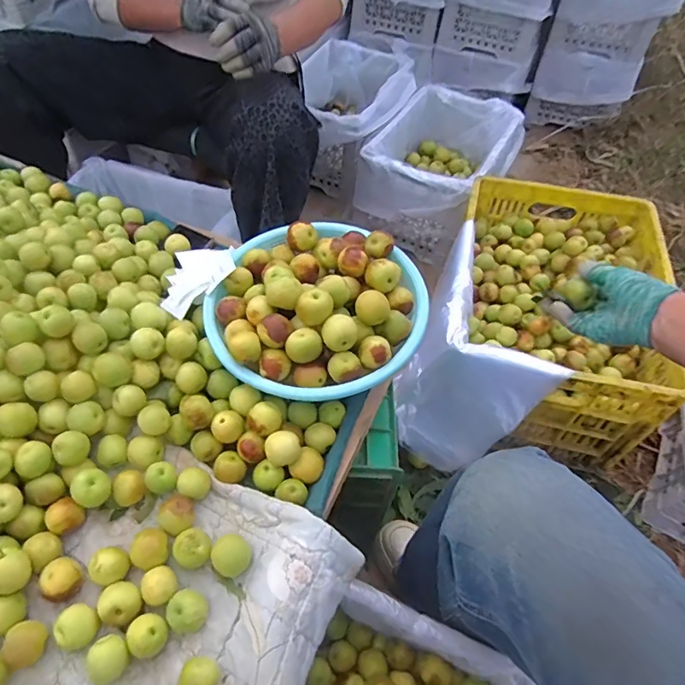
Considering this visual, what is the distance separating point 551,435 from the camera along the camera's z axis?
0.91 meters

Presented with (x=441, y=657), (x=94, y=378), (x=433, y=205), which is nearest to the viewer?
(x=94, y=378)

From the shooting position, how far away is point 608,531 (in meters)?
0.40

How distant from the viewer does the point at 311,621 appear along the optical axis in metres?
0.46

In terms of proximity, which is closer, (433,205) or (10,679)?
(10,679)

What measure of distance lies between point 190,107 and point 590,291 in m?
0.90

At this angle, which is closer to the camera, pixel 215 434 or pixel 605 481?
pixel 215 434

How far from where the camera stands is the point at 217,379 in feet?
1.89

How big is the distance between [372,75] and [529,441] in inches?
46.10

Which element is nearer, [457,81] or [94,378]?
[94,378]

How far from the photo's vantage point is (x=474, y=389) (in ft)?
2.63

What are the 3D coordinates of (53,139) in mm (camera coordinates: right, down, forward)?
(-639, -447, 1044)

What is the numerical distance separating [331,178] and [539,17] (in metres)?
0.72

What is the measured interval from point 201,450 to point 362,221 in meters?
0.90

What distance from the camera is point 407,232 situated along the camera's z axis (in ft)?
4.17

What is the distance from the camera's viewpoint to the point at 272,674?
41.6 centimetres

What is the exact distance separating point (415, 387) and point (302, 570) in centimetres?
45.6

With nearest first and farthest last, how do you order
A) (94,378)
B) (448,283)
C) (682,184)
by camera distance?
(94,378), (448,283), (682,184)

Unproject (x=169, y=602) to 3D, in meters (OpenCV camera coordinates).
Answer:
(-0.159, 0.239, 0.430)

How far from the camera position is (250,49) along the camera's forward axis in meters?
0.73

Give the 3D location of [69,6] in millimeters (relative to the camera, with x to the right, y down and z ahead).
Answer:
(-594, -730, 1041)

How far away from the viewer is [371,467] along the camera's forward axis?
23.92 inches

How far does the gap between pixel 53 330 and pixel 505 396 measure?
0.64 metres
